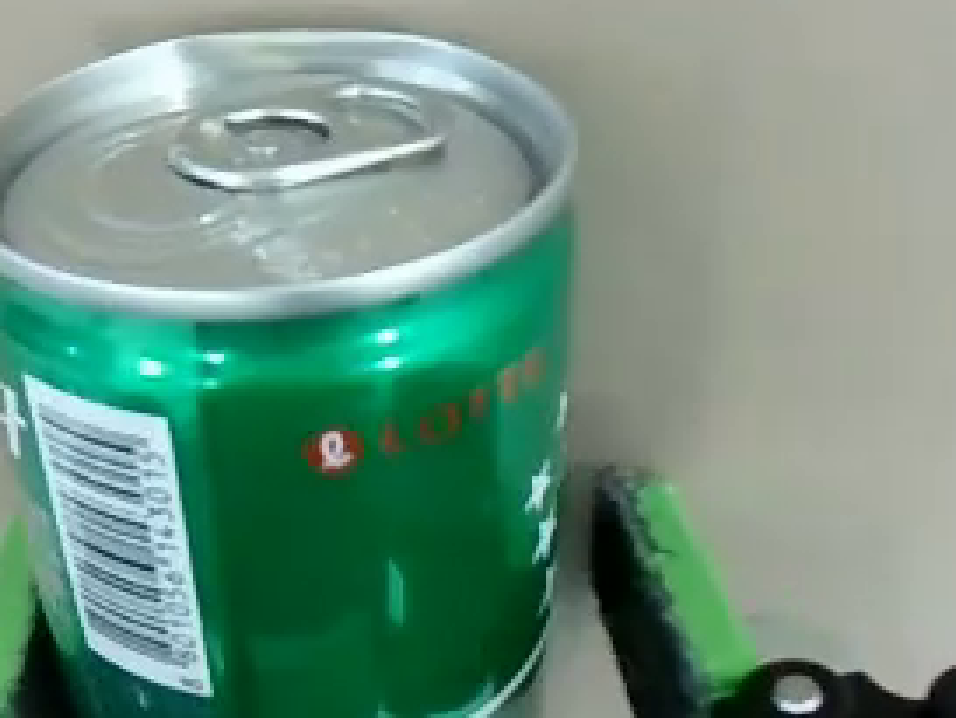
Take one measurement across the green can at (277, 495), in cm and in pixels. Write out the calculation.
Actual span ≈ 4.7 cm
Edges: (26, 495), (558, 495)
Apparent span = 558 - 26 = 532 px
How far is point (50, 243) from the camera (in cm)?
9.5
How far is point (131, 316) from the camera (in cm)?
9.0
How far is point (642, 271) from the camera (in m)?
0.139
